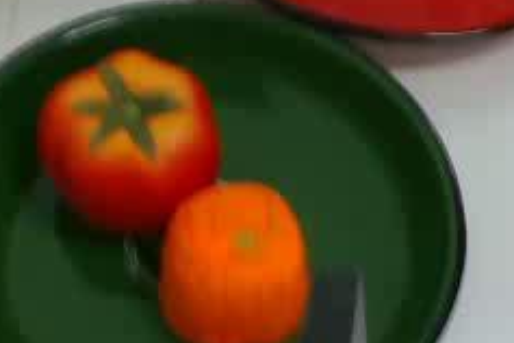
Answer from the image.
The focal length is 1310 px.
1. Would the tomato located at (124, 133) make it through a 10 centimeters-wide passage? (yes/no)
yes
